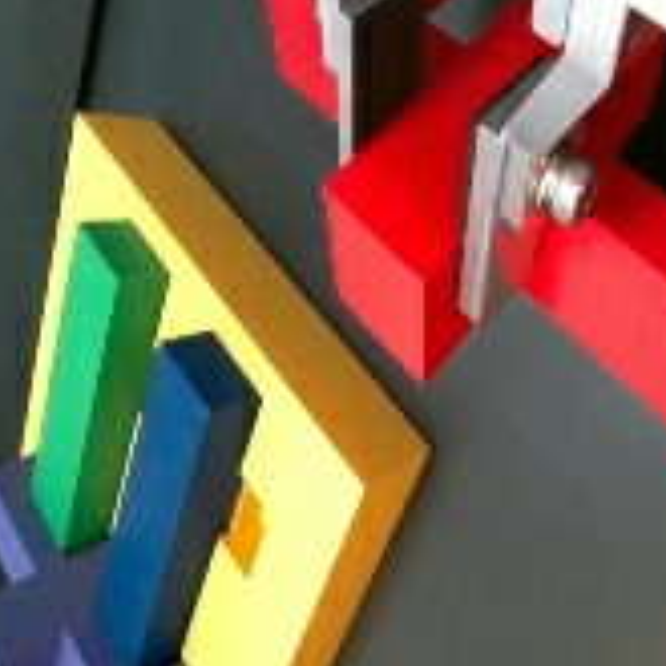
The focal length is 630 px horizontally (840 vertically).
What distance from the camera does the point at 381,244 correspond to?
0.144 metres

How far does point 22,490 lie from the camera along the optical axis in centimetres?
37.8

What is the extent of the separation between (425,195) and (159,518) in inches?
7.82

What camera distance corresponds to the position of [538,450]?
25.6 centimetres

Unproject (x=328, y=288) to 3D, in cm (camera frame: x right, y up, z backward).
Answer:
(-0.1, 1.7, -32.2)

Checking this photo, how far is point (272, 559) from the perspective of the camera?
11.41 inches

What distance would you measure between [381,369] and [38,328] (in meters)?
0.323

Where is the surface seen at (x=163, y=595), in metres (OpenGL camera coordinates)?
(-0.080, -0.094, -0.308)

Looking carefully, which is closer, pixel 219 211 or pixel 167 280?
pixel 167 280

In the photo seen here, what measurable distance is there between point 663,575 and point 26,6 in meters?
0.429

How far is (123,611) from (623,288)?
0.906 feet

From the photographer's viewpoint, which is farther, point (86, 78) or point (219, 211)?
point (86, 78)

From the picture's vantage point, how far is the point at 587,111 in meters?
0.119

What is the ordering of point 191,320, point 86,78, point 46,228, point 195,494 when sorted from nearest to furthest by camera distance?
point 195,494 < point 191,320 < point 86,78 < point 46,228

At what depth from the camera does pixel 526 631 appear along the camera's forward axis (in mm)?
268

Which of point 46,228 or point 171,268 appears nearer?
point 171,268

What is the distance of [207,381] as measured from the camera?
0.908ft

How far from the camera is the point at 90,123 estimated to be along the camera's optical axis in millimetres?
353

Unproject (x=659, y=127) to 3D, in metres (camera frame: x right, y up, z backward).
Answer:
(0.112, 0.053, -0.208)

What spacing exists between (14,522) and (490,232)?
1.073 feet

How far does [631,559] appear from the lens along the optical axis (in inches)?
9.24

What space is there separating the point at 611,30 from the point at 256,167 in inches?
10.35

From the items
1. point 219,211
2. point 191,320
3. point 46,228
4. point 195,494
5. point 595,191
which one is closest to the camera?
point 595,191
